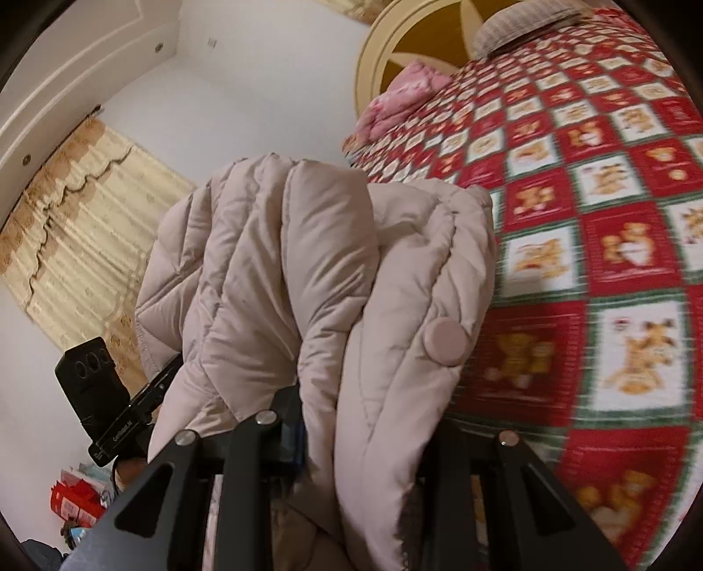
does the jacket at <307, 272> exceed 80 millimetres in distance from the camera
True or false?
True
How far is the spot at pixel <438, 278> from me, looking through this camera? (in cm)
9.2 centimetres
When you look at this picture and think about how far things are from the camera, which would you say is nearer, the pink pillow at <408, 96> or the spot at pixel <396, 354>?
The spot at pixel <396, 354>
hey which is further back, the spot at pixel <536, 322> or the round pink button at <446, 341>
The spot at pixel <536, 322>
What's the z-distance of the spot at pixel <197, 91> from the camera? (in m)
1.535 metres
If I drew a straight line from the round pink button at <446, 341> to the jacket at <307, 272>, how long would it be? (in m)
0.058 metres
